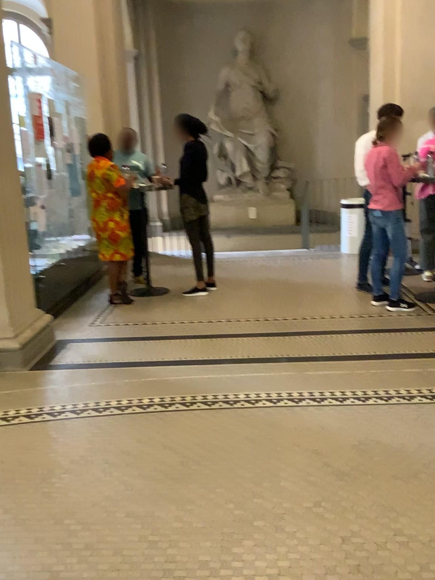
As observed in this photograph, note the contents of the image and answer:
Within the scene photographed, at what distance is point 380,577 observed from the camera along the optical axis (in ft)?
6.62

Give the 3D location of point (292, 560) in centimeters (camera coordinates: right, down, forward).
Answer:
(26, 94, 212)

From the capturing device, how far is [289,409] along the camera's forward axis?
3.35 metres

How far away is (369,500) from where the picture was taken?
8.03 feet

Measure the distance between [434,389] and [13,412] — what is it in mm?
2410

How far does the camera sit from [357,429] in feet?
10.1

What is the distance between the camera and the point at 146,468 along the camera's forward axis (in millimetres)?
2781

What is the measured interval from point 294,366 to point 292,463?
4.14ft

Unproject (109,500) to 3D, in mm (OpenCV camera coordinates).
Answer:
(-445, 871, 2541)

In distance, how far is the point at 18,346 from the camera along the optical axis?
426cm

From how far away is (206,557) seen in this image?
2164 mm

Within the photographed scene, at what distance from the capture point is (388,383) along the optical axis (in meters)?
3.61

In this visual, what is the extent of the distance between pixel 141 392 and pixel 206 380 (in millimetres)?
418

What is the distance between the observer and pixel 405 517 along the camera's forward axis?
2.32 metres

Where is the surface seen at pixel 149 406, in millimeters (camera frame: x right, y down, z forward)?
(-386, 664, 3482)
